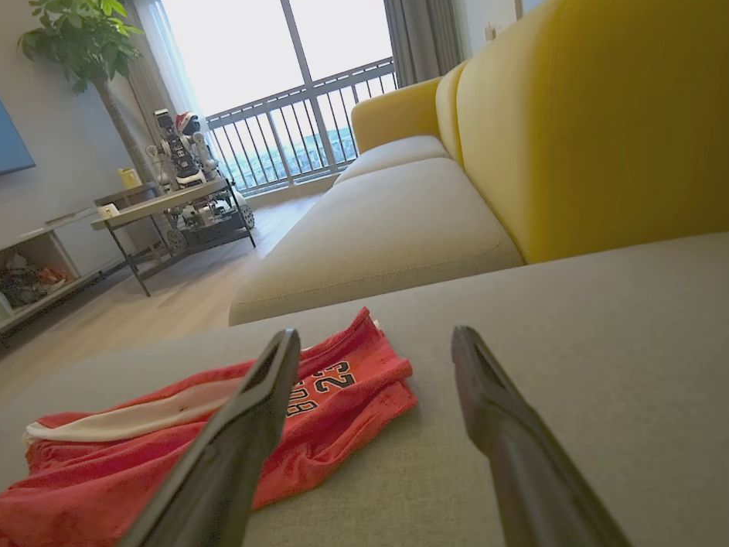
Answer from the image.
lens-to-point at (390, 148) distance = 2.02 m.
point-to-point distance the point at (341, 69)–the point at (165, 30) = 1.48 m.
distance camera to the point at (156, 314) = 1.74 m.
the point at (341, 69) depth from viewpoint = 3.14 m.
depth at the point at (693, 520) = 0.16 m.
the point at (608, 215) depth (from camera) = 0.50 m.
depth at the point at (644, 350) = 0.26 m.
